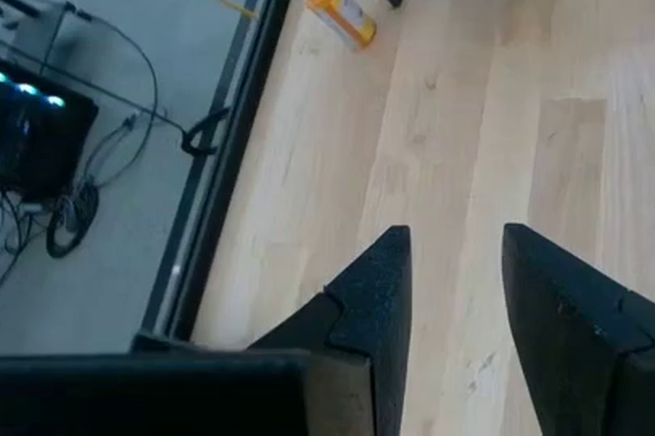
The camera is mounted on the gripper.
The gap from the gripper tips to the orange bottle is around 38.1 centimetres.
